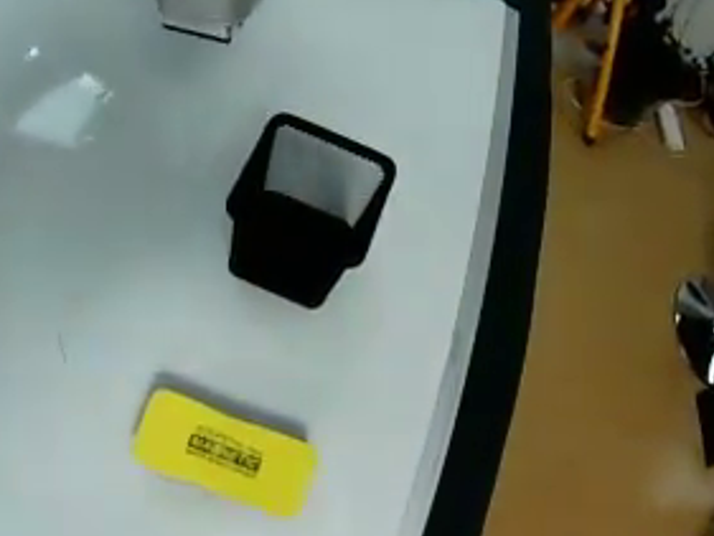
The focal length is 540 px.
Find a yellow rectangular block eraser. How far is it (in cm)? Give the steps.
Pixel: (257, 466)
Edge pixels: (139, 422), (308, 485)
Apparent span = √((308 - 139)² + (485 - 422)²) = 180 px
Physical span ≈ 11.0 cm
Distance from the camera = focal length · physical span / apparent span = 540 · 11.0 / 180 = 33.0 cm
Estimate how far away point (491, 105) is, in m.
0.44
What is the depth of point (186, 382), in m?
0.35
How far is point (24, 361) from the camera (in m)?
0.34
